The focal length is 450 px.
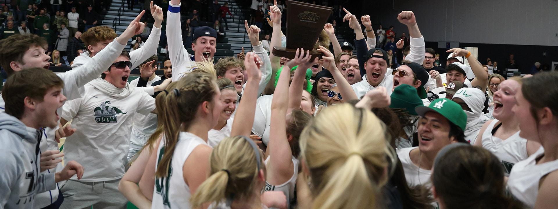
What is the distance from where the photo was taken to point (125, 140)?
3.83 metres

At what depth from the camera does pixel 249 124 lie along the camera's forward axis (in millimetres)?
2510

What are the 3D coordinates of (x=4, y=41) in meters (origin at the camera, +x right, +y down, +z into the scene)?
(-1.88, -0.43, 3.05)

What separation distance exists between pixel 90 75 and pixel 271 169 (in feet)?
5.01

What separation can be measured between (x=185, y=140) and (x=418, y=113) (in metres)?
1.47

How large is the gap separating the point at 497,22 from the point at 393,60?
7.94 m

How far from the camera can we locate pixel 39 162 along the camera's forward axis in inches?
99.9

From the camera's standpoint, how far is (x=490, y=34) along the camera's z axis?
2052 centimetres

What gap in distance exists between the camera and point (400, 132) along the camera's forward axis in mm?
3006

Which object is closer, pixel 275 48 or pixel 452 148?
pixel 452 148

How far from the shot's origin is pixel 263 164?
200cm

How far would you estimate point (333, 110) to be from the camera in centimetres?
161

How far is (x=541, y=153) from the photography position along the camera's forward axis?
1.97m

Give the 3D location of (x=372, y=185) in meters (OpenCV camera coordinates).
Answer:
(0.29, 0.25, 1.40)

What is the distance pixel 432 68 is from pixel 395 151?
648 centimetres

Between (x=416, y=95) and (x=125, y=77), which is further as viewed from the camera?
(x=125, y=77)

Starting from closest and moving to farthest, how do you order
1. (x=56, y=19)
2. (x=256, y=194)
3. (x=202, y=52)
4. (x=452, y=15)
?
(x=256, y=194), (x=202, y=52), (x=56, y=19), (x=452, y=15)

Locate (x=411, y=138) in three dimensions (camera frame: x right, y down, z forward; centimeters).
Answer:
(99, 25, 335)

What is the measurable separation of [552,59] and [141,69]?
18752 mm

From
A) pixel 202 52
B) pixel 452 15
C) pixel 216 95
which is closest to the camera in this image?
pixel 216 95

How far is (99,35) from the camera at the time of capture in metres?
4.07

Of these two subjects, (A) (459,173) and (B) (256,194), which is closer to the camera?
(A) (459,173)

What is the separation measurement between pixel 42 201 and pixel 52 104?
752mm
